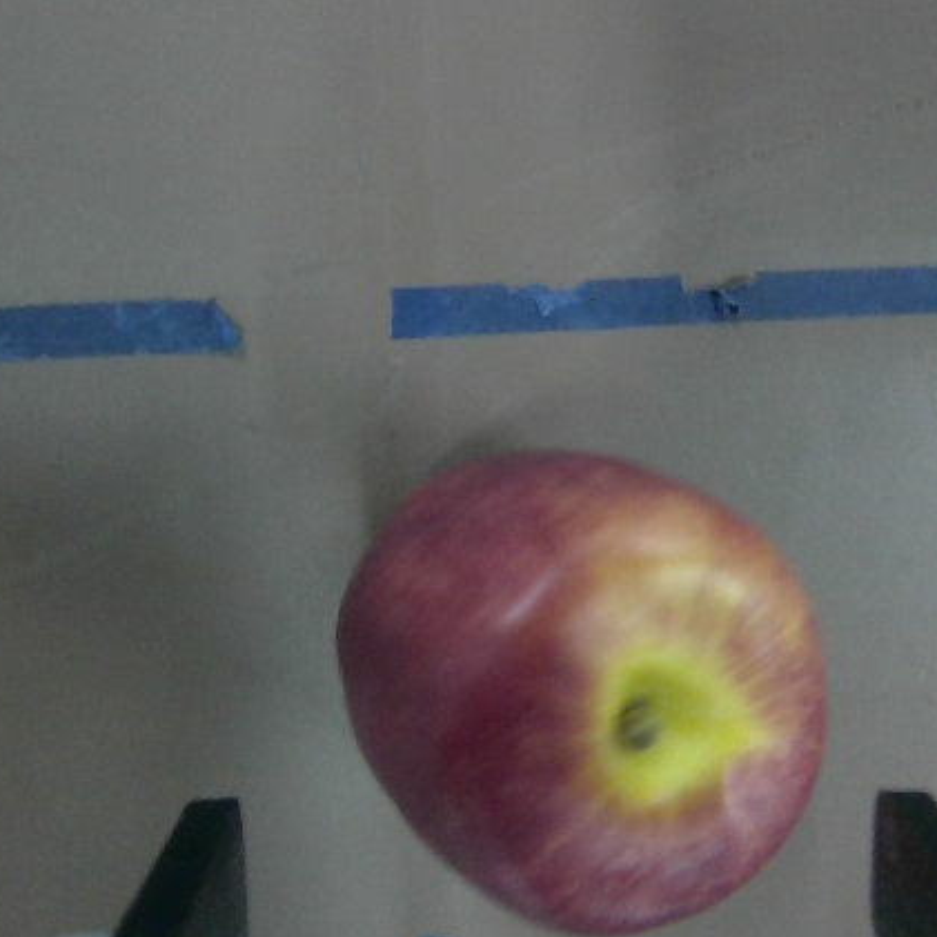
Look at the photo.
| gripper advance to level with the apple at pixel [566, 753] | 2.5 cm |
